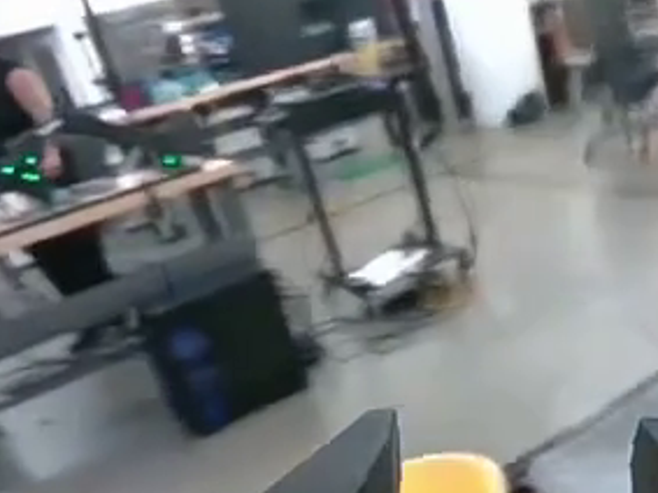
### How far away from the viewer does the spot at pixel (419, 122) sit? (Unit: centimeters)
Roughly 327.7 centimeters.

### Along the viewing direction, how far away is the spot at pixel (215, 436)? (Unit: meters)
Its depth is about 2.718 meters.

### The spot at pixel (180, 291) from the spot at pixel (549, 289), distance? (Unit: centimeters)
Estimated: 147.7 centimeters.

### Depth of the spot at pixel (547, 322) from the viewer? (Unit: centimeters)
It's 277.8 centimeters away.

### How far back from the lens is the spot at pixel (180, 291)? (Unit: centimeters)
Looks like 270.4 centimeters.

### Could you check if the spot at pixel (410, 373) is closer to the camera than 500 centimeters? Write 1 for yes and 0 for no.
1

